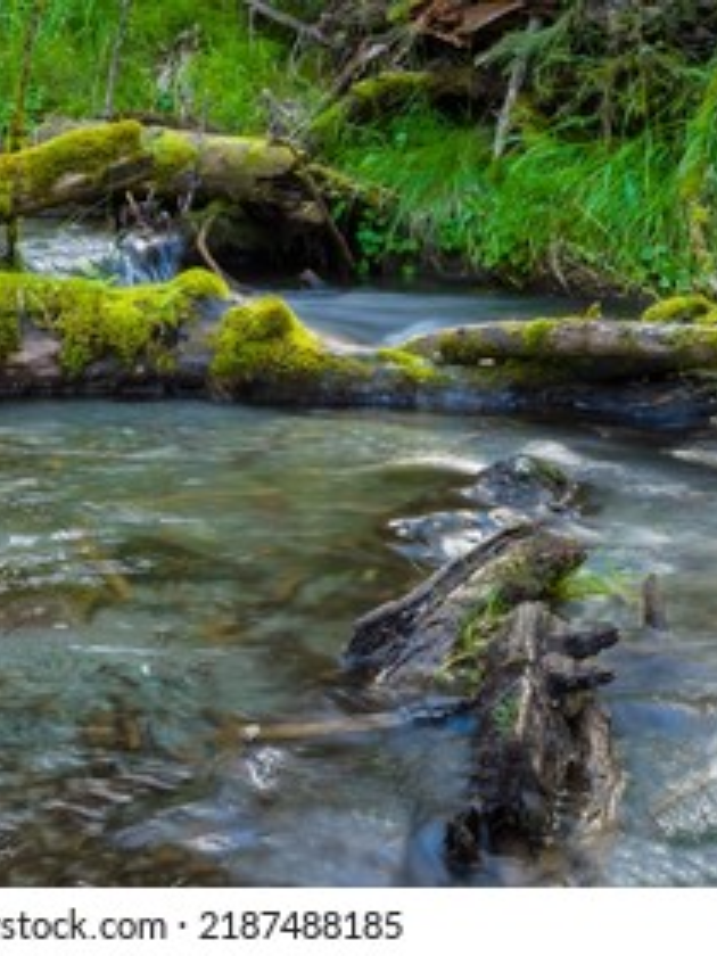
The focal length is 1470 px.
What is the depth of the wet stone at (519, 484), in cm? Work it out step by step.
Endpoints: (476, 473), (584, 498)
True size ≈ 37.5 cm
Size in the image = √((584 − 476)² + (498 − 473)²) = 111 px
Distance from the camera = focal length × true size ÷ size in the image = 1470 × 37.5 ÷ 111 = 496.6 cm
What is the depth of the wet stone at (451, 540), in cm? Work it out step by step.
Endpoints: (393, 543), (516, 521)
True size ≈ 38.9 cm
Size in the image = √((516 − 393)² + (543 − 521)²) = 125 px
Distance from the camera = focal length × true size ÷ size in the image = 1470 × 38.9 ÷ 125 = 457.5 cm
